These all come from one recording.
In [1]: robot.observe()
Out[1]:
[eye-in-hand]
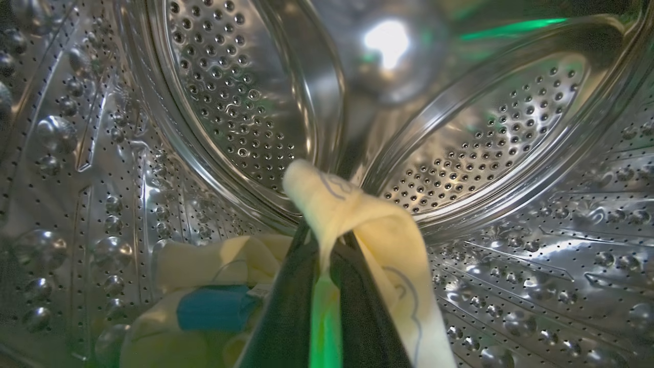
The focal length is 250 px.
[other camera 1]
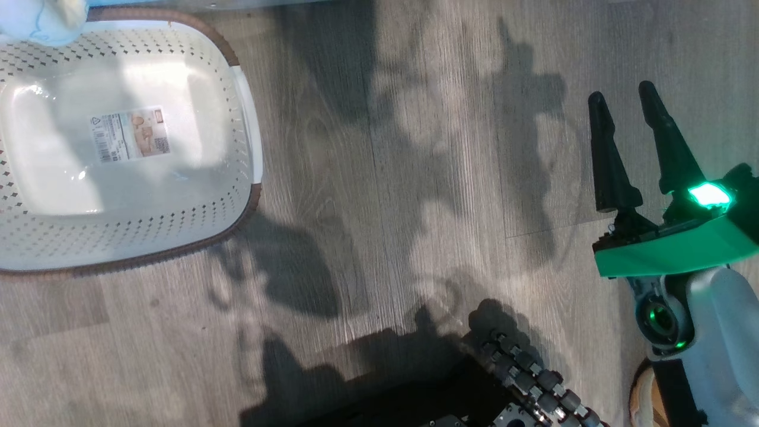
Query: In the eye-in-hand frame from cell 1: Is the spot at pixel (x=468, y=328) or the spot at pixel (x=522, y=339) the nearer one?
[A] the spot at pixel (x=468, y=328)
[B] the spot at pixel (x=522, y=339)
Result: B
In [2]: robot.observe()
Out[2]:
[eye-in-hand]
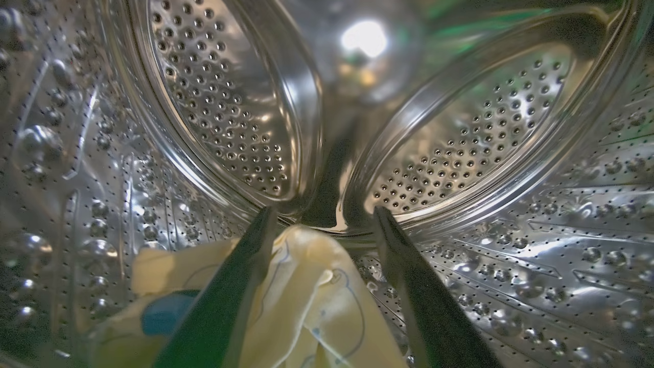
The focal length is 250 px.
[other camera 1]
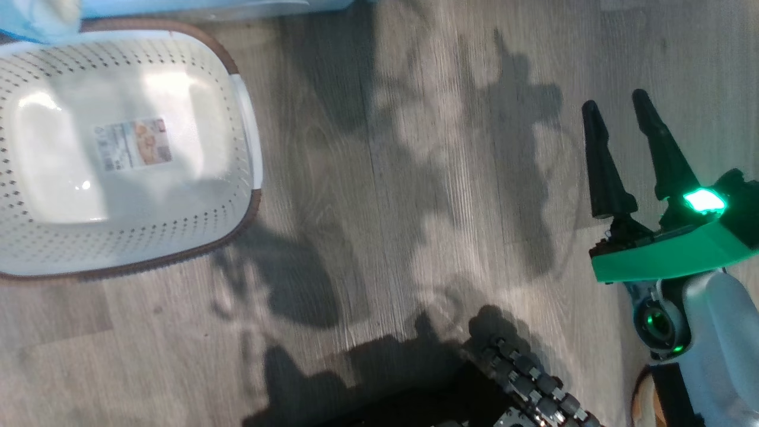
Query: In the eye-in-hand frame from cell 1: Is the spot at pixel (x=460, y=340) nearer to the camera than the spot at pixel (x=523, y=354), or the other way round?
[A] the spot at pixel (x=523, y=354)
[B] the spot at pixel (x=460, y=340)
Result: A
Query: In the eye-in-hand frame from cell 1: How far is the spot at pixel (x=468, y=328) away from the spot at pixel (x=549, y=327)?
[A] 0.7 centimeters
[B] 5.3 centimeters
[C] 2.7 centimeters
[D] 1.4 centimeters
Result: B
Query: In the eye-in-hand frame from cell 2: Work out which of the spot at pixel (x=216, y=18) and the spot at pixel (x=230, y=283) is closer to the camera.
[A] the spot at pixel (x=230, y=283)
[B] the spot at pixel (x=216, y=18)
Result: A
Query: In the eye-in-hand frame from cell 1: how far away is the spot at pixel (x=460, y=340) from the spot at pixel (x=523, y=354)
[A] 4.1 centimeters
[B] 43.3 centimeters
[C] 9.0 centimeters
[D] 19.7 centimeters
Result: A
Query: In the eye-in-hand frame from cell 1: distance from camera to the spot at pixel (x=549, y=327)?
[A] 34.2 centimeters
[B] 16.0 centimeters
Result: B
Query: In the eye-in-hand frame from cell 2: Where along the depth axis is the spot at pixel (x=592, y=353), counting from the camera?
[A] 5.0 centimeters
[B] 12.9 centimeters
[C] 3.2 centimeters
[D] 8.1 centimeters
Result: B
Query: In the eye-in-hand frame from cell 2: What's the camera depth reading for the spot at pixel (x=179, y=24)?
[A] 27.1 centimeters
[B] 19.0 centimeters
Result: B
